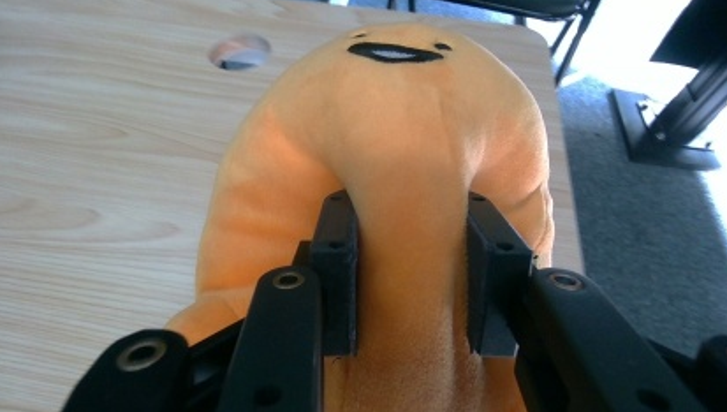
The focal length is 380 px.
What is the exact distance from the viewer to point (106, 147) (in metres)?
0.250

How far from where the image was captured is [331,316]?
7.7 centimetres

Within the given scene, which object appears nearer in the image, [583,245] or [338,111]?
[338,111]

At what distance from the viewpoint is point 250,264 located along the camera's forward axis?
4.50 inches

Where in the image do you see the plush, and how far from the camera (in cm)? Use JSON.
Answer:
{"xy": [407, 161], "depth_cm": 9.3}

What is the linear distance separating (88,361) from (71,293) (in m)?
0.040

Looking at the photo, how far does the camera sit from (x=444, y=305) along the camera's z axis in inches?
3.43

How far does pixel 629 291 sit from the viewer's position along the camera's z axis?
33.75 inches

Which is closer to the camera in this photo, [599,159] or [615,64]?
[599,159]

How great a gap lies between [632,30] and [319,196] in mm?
1592

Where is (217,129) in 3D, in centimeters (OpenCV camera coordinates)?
(-9.9, -5.2, 26.0)

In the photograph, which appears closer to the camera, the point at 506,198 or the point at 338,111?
the point at 338,111

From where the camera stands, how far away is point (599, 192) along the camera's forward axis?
100.5 cm

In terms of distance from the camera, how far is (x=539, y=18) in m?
0.772

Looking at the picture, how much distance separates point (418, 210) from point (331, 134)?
30 millimetres

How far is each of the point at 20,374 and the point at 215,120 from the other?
0.172 m

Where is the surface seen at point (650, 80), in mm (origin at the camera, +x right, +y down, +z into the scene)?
(958, -421, 1261)

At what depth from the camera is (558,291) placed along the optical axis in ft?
0.222
